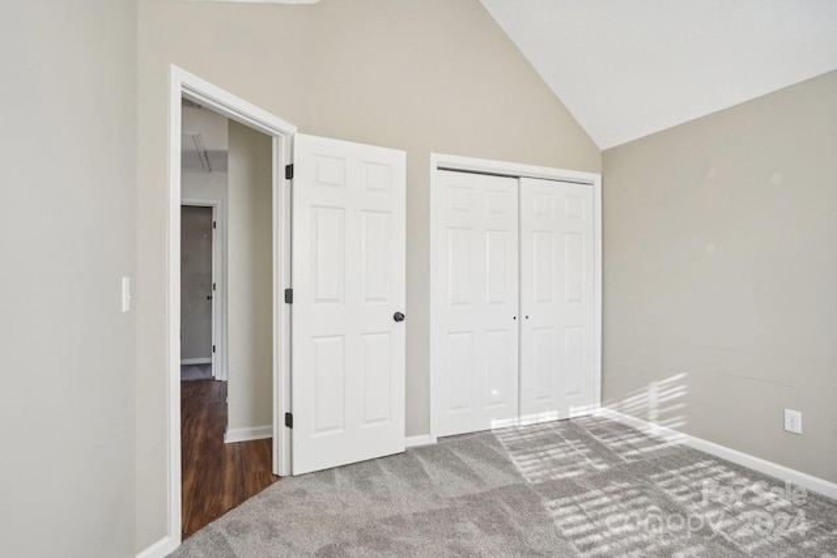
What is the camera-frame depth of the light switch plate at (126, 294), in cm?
166.1
